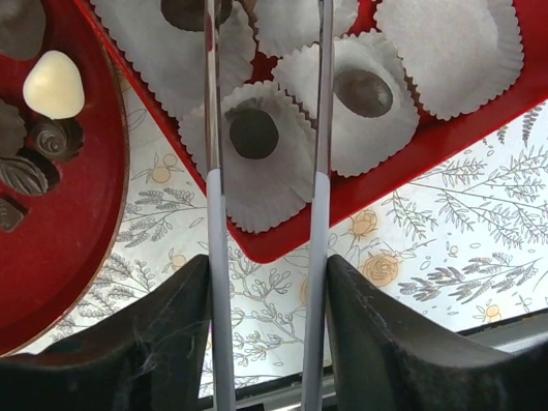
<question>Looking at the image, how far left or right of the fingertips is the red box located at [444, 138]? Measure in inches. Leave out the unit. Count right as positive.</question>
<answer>4.1</answer>
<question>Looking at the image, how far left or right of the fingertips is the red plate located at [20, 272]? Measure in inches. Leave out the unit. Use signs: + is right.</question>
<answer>-6.3</answer>
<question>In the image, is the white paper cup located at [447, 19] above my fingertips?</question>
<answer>yes</answer>
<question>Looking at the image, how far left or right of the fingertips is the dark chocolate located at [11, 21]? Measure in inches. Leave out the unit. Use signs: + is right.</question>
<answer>-5.1</answer>
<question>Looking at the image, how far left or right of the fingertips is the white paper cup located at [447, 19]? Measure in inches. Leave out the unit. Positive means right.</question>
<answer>4.2</answer>
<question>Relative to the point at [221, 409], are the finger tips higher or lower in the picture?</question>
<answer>higher</answer>
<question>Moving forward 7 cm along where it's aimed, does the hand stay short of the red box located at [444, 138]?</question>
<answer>yes</answer>
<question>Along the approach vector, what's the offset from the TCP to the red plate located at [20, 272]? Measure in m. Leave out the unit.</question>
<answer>0.071</answer>
